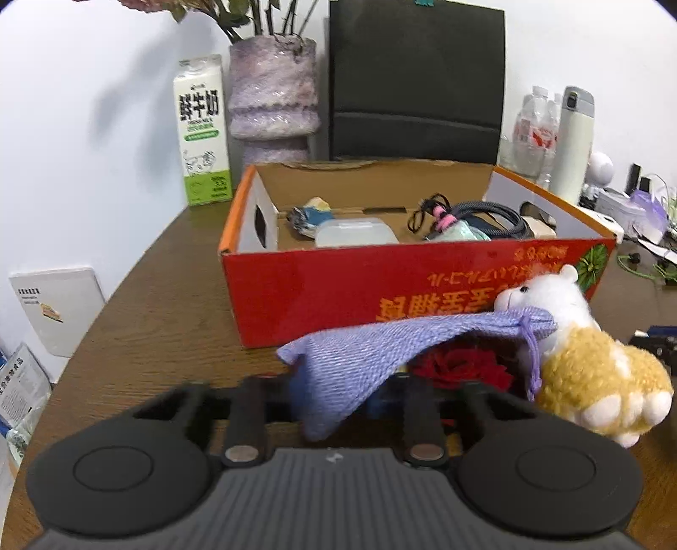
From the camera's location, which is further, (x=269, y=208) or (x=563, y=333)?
(x=269, y=208)

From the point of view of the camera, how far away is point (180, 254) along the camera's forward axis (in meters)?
0.320

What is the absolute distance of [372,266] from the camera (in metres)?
0.175

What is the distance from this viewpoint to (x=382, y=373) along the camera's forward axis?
104mm

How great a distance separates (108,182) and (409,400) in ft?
2.285

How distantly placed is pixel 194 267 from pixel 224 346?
0.414ft

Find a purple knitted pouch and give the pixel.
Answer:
(381, 351)

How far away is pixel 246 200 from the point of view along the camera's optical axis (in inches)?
9.75

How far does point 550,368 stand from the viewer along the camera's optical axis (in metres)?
0.125

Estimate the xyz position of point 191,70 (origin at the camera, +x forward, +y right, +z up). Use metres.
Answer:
(0.350, -0.211, 0.311)

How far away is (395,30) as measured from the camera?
333mm

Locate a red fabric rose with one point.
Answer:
(461,368)

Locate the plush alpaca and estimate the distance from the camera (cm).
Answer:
(584, 351), 11.5 cm

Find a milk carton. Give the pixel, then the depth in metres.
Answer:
[203,131], 0.395 metres

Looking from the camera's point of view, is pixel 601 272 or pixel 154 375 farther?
pixel 601 272

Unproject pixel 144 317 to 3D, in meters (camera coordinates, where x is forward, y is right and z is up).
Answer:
(0.231, -0.162, -0.028)

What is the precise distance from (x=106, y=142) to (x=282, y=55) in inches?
16.22

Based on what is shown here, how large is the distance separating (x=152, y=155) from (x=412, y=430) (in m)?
0.629

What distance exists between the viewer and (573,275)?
16.8 centimetres

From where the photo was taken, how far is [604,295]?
0.254 metres

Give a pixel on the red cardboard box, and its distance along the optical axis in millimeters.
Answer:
(381, 292), 188 millimeters
